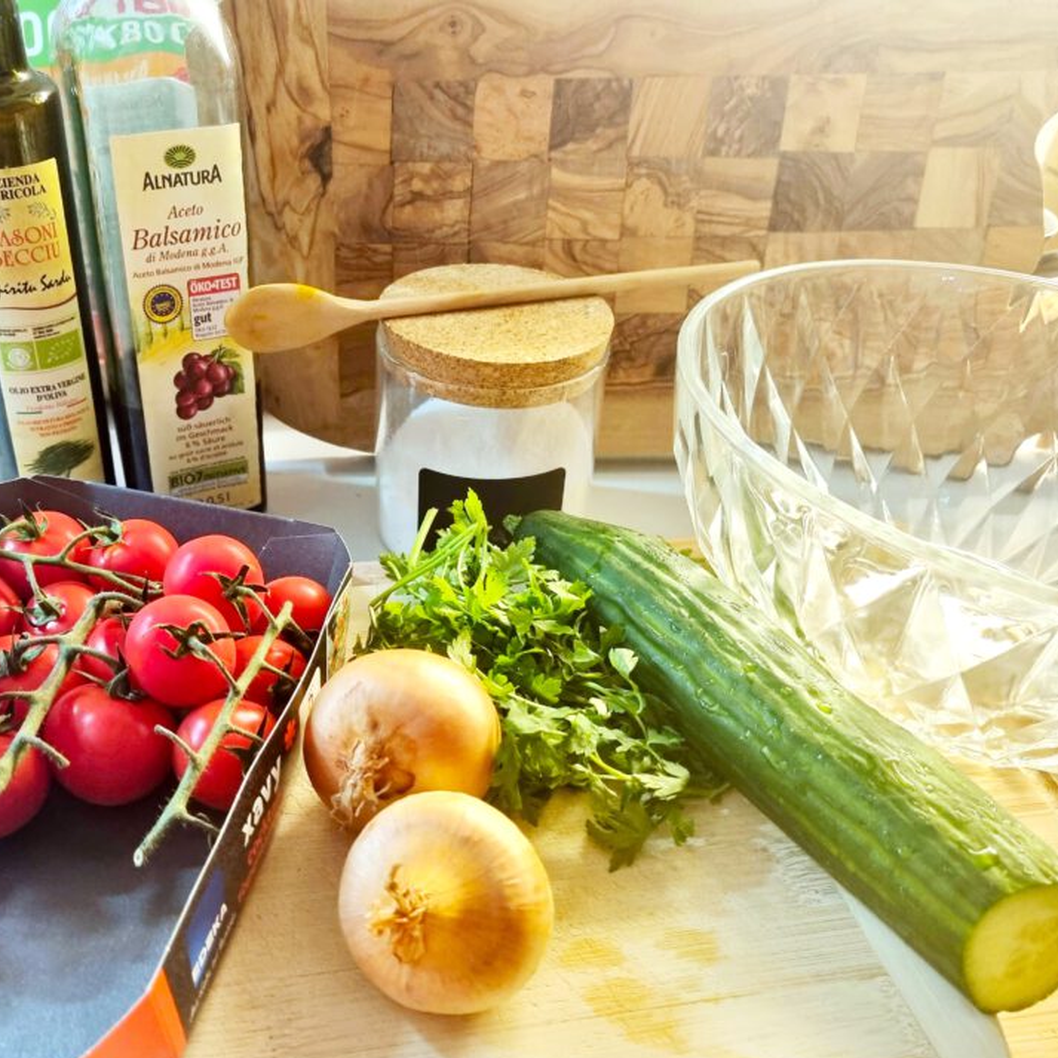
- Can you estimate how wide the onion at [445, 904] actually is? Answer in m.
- The real-world width of the onion at [445, 904] is close to 0.067 m.
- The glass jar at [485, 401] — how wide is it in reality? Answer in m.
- The glass jar at [485, 401] measures 0.114 m across.
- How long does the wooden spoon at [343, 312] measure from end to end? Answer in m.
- The estimated length of the wooden spoon at [343, 312] is 0.238 m.
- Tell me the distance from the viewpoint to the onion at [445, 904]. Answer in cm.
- The onion at [445, 904] sits 49.0 cm from the camera.
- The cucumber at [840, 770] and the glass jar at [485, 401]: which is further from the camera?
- Between the cucumber at [840, 770] and the glass jar at [485, 401], the greater distance from the camera belongs to the glass jar.
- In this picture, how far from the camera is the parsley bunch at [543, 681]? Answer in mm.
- The parsley bunch at [543, 681] lies at roughly 585 mm from the camera.
